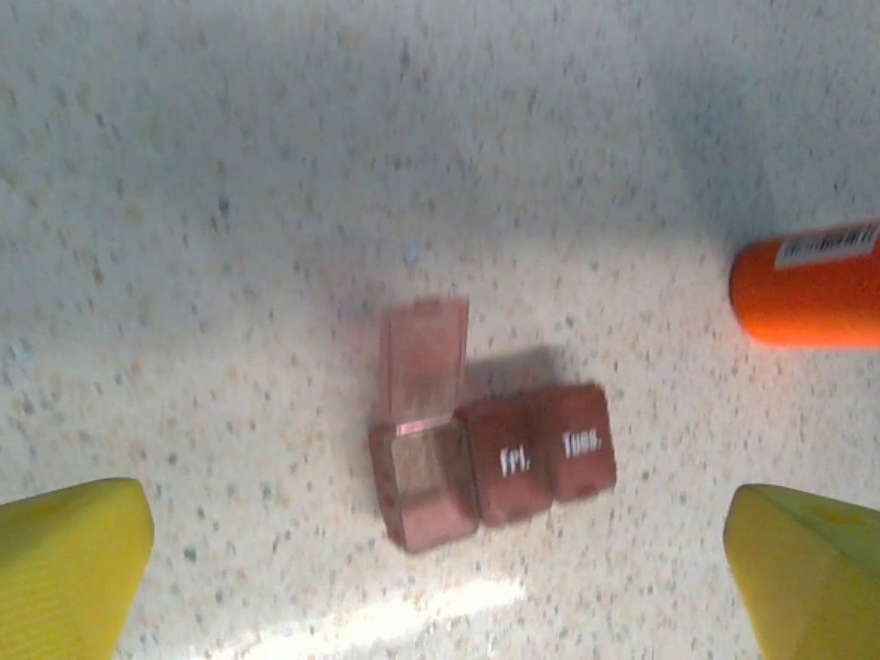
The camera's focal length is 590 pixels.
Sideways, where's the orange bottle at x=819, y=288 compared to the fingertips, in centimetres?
15.4 cm right.

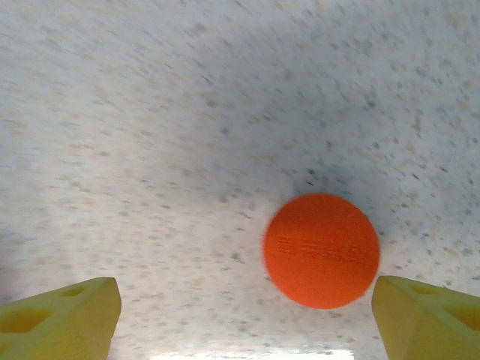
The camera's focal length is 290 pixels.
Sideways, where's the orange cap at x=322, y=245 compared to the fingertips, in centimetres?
3.4 cm right.

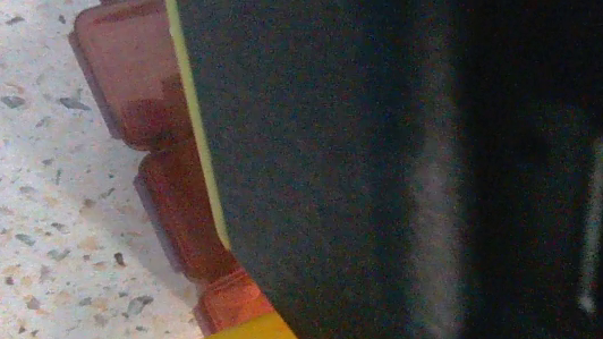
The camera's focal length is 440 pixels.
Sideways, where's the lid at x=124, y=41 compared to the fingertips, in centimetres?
3.8 cm left.

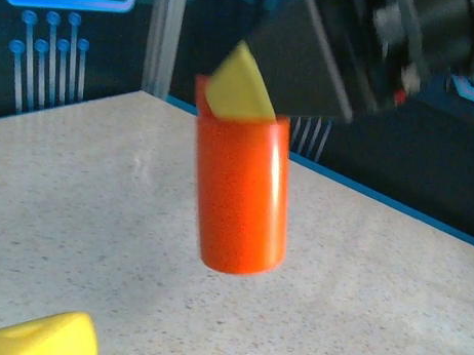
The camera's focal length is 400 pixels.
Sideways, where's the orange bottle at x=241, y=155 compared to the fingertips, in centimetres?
2.6 cm left.

